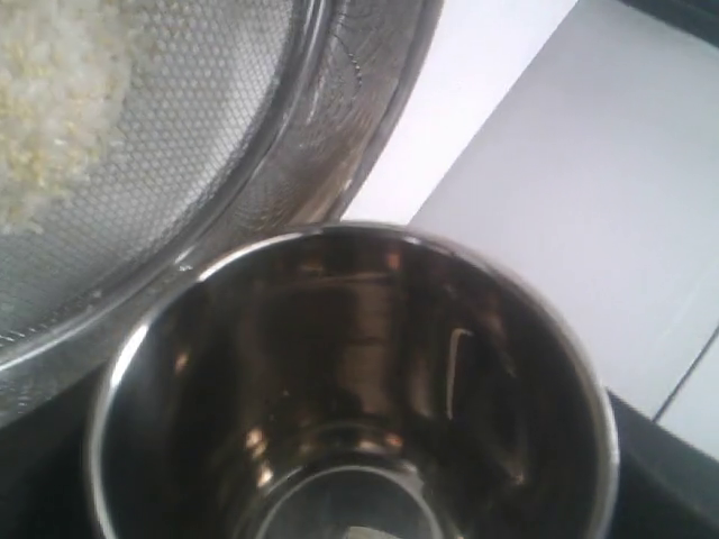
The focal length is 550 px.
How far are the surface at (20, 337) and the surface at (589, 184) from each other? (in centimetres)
about 94.8 centimetres
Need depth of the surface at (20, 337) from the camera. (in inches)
about 7.0 inches
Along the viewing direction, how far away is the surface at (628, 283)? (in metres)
about 0.922 metres
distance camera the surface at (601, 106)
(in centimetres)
about 98.6 centimetres
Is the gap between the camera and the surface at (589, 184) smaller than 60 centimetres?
no
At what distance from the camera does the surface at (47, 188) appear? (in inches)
about 6.4 inches
